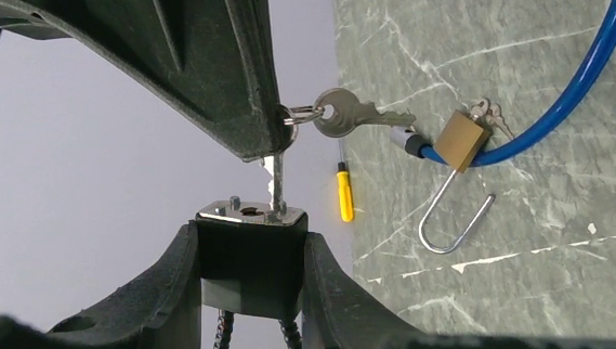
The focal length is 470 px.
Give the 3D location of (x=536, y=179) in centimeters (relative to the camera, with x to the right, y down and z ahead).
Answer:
(18.4, 0.4, 38.7)

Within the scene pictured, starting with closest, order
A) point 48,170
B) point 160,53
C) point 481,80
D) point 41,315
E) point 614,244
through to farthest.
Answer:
1. point 160,53
2. point 614,244
3. point 481,80
4. point 41,315
5. point 48,170

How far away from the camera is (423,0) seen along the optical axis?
56.5 centimetres

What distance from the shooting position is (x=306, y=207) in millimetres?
766

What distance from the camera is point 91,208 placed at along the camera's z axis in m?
0.662

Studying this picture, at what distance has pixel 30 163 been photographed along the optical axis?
652 mm

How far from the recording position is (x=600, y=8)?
33.5cm

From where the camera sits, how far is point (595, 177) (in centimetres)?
33.3

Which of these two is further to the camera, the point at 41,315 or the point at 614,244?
the point at 41,315

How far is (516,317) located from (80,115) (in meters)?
0.634

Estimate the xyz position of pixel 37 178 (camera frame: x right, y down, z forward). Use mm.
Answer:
(-391, 5, 650)

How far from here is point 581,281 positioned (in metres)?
0.342

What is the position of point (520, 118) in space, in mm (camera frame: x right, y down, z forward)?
(179, -47, 407)

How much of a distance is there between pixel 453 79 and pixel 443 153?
8.8 cm

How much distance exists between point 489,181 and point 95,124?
1.835 feet

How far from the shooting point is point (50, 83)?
0.690 metres

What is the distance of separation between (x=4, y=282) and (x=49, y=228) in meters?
0.090

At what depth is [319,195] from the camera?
778mm

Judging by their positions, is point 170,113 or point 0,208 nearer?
point 0,208

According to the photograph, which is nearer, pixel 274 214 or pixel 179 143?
pixel 274 214

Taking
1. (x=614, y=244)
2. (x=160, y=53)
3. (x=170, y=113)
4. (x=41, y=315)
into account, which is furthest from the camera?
(x=170, y=113)

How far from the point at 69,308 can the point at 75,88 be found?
0.328 m

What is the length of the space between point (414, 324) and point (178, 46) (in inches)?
19.93
